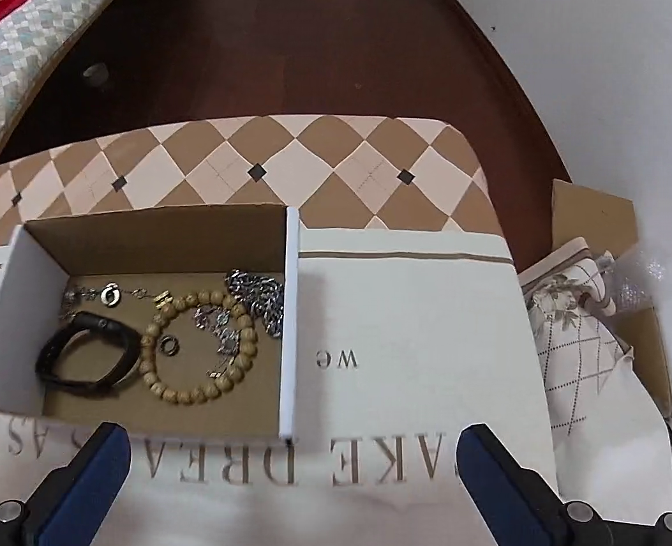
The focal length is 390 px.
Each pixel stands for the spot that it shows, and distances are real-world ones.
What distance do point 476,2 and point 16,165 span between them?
1.645 metres

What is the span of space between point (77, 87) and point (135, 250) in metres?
1.302

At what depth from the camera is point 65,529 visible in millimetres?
57

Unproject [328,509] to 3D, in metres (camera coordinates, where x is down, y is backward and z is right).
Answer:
(0.135, -0.197, -0.001)

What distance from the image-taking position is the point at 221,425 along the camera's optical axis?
0.701 feet

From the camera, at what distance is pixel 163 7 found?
4.499ft

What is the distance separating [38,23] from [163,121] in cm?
49.0

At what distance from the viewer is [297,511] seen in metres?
0.195

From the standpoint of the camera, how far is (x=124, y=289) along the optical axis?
0.818 feet

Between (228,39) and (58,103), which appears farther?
(228,39)

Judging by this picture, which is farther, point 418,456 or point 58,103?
point 58,103

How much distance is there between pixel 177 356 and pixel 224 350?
0.032 m

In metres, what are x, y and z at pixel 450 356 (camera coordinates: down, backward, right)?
(0.053, -0.249, 0.076)

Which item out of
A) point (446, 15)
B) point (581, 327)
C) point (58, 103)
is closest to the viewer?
point (581, 327)

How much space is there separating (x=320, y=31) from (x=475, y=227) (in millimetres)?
1289

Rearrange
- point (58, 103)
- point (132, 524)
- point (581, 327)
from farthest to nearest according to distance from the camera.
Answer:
point (58, 103), point (581, 327), point (132, 524)

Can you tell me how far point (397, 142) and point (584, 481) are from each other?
530mm

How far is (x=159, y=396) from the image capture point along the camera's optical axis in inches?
8.35

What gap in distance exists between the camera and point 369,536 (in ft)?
0.627

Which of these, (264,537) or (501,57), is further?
(501,57)

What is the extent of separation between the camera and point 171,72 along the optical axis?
1.088 meters

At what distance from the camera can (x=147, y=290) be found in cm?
25.1

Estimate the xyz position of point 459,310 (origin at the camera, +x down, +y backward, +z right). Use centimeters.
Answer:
(2.4, -26.6, 8.7)
